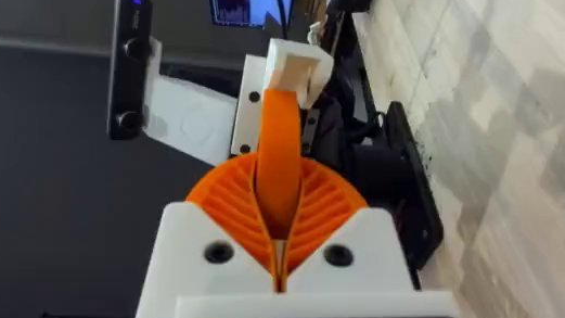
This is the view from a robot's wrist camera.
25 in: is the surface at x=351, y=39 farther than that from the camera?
yes
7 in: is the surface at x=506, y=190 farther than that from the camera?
yes
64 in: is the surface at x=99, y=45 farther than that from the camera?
yes
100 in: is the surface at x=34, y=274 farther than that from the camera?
no
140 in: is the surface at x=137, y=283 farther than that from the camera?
no
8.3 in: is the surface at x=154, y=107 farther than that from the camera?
yes
